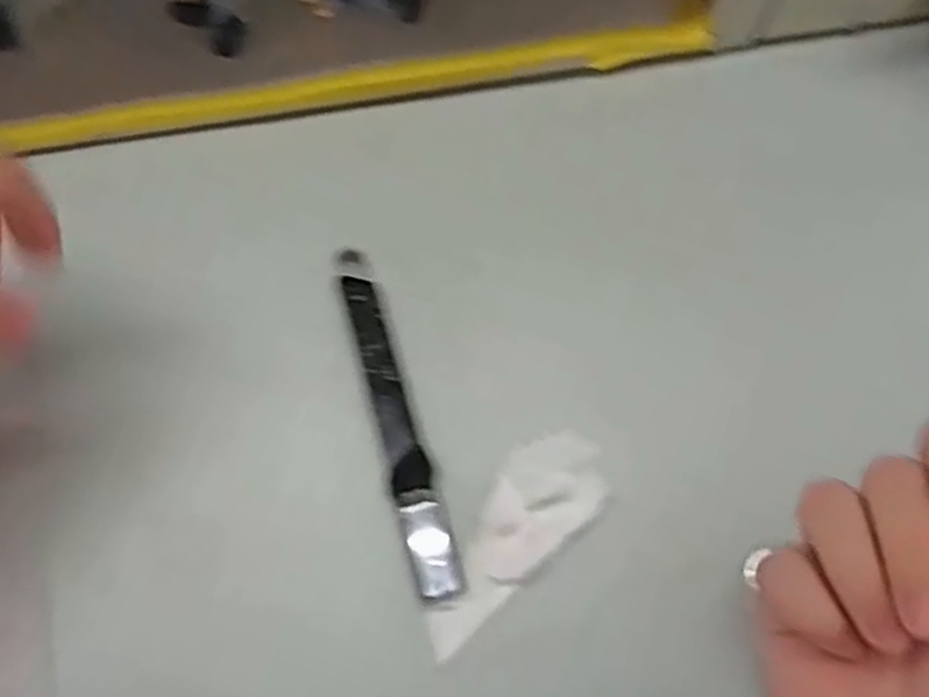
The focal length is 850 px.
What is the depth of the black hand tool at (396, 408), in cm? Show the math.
Edges: (345, 251), (445, 602)
Real size parallel to the image plane: about 13.1 cm
Size in pixels = sqrt((445 - 345)^2 + (602 - 251)^2) = 365 px
Distance = focal length * real size / size in pixels = 850 * 13.1 / 365 = 30.5 cm
